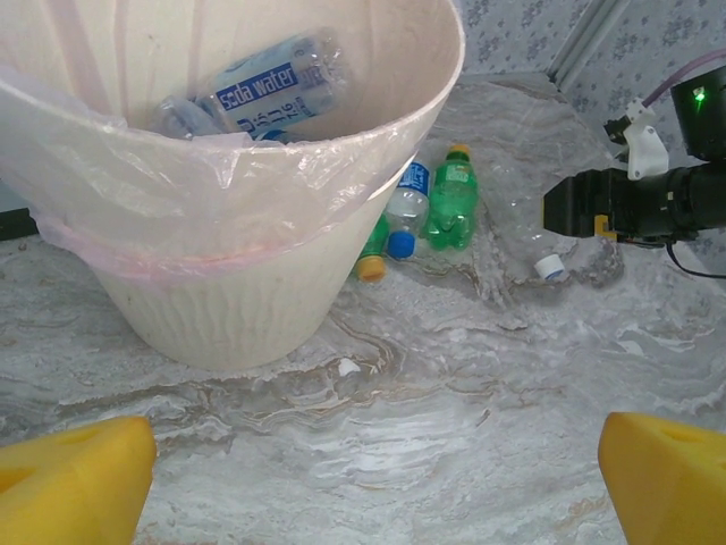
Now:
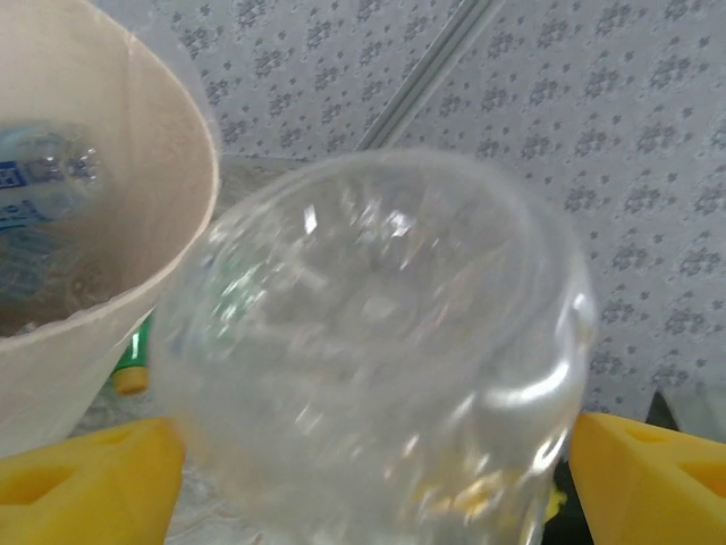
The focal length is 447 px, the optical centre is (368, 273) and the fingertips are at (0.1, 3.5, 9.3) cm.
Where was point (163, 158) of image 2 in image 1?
[401, 39]
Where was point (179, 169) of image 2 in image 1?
[418, 44]
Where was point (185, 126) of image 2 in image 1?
[424, 2]
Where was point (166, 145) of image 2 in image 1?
[403, 26]
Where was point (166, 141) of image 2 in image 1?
[403, 22]
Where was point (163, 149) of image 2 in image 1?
[401, 30]
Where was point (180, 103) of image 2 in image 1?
out of view
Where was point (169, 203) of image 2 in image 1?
[408, 82]
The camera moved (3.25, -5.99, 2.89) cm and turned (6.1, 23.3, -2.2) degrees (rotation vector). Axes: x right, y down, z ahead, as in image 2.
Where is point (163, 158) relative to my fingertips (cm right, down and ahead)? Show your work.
Match in image 1: (401, 39)
Lens distortion: small
Corrected for the turn = (401, 39) rotated by (-6.1, -23.3, 2.2) degrees = (225, 85)
Shift in y = 85 - 158 = -73 px
Pixels from centre = 85 - 273 = -188 px
Depth = (focal length * move down - pixels from centre * move ahead) / shift = (447 * (-5.99) - (-188) * 2.89) / (-73) = (-2677.53 - (-543.32)) / (-73) = -2134.21 / (-73) = 29.2 cm
Right of the camera = (x - centre x) * depth / focal length = (163 - 368) * 29.2 / 447 = -13.4 cm
Down from the camera = (y - centre y) * depth / focal length = (158 - 273) * 29.2 / 447 = -7.5 cm
From the fingertips = (right, down, depth) - fingertips = (-13.4, -7.5, 29.2) - (0.1, 3.5, 9.3) = (-13.5, -11.0, 19.9) cm
Between the fingers? no
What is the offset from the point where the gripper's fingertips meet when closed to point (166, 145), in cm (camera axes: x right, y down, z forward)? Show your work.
Match in image 1: (403, 26)
Lens distortion: small
Corrected for the turn = (403, 26) rotated by (-6.1, -23.3, 2.2) degrees = (227, 73)
Shift in y = 73 - 145 = -72 px
Pixels from centre = 73 - 273 = -200 px
Depth = (focal length * move down - pixels from centre * move ahead) / shift = (447 * (-5.99) - (-200) * 2.89) / (-72) = (-2677.53 - (-578)) / (-72) = -2099.53 / (-72) = 29.2 cm
Right of the camera ~ -13.4 cm
Down from the camera ~ -8.4 cm
From the fingertips = (right, down, depth) - fingertips = (-13.4, -8.4, 29.2) - (0.1, 3.5, 9.3) = (-13.5, -11.9, 19.9) cm
Between the fingers? no
